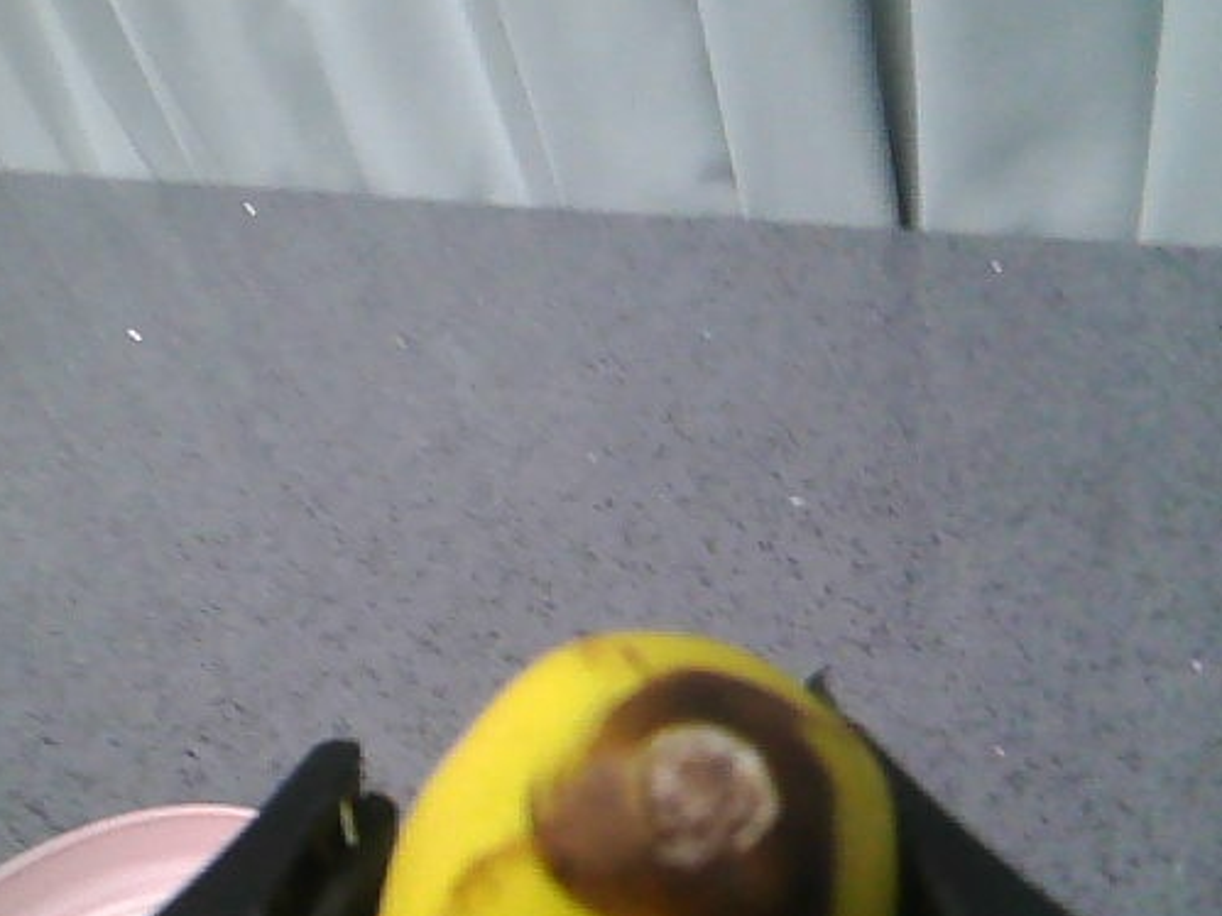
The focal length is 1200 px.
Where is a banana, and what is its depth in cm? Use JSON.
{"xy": [635, 914], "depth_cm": 7.5}
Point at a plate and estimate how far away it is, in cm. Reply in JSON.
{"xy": [59, 907], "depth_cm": 38.8}
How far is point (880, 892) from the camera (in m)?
0.084
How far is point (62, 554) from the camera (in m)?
0.564
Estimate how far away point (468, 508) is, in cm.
51.8
